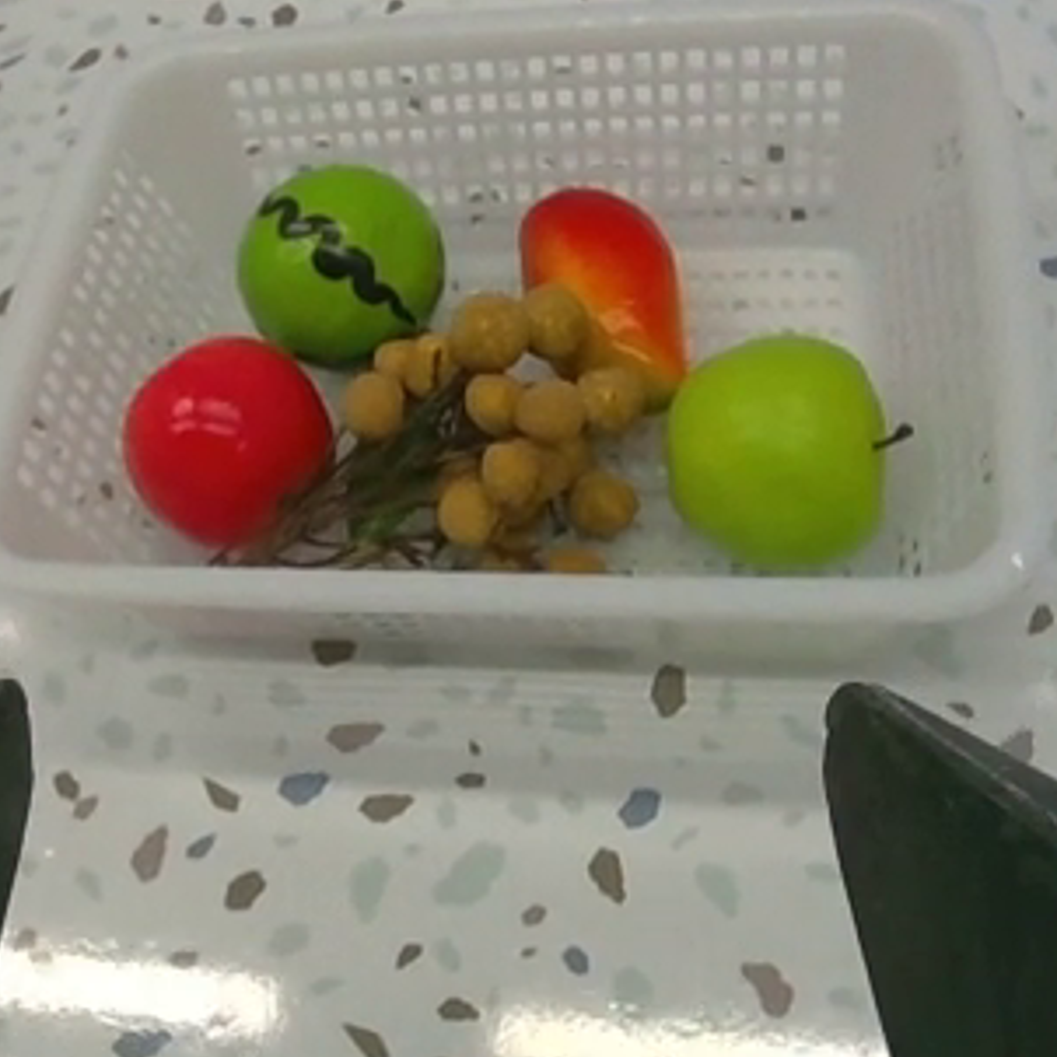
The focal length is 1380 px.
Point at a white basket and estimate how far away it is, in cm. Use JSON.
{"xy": [817, 145], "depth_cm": 54.9}
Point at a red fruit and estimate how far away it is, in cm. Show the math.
Location: (225, 425)
Edges: (151, 508), (294, 364)
Size in the image = sqrt((294 - 151)**2 + (508 - 364)**2) = 203 px
Actual size ~ 7.4 cm
Depth = focal length * actual size / size in the image = 1380 * 7.4 / 203 = 50.3 cm
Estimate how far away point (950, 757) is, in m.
0.115
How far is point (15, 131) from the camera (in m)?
0.722
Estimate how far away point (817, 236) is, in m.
0.577
